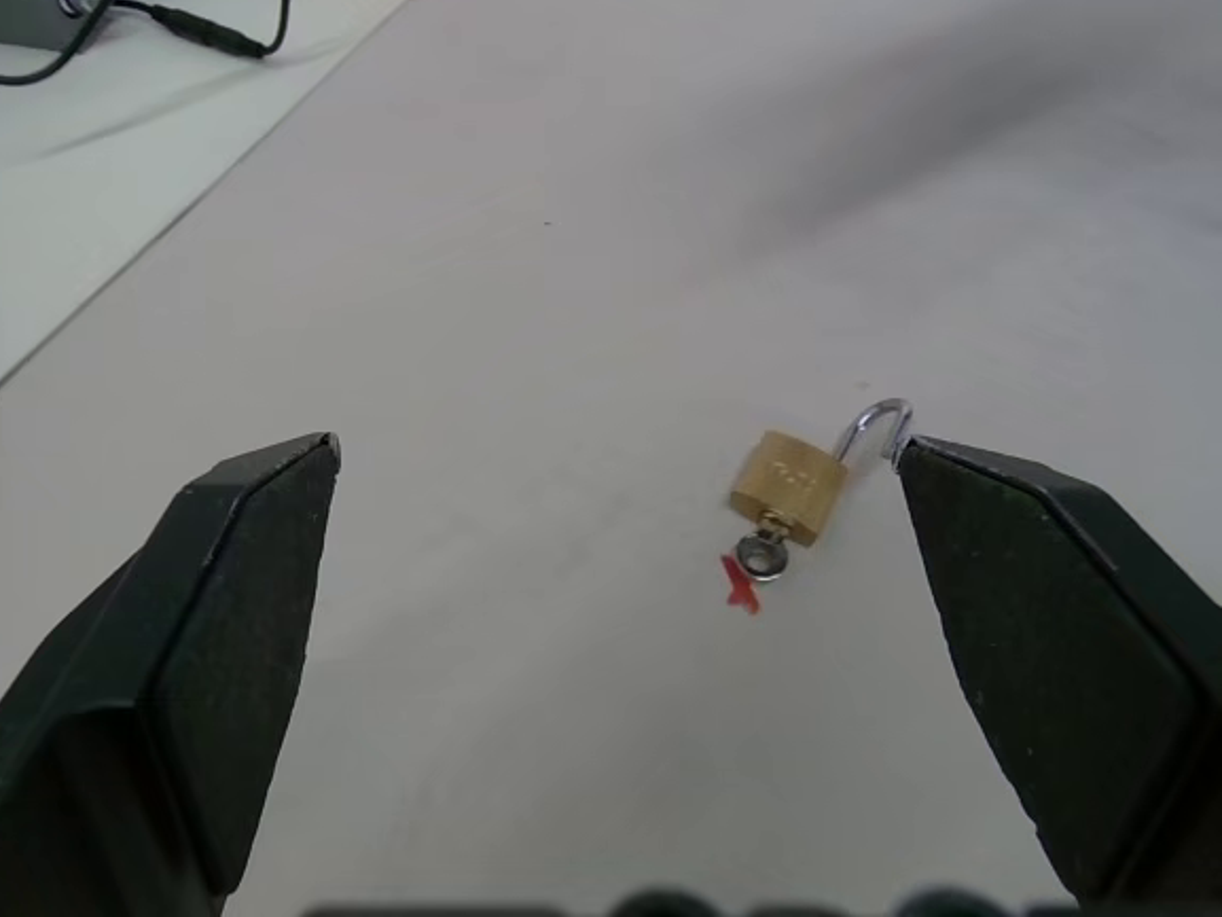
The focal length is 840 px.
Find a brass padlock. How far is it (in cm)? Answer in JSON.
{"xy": [791, 483], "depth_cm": 20.7}
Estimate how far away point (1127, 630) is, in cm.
6.5
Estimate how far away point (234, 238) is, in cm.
28.1
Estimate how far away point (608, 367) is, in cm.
24.1
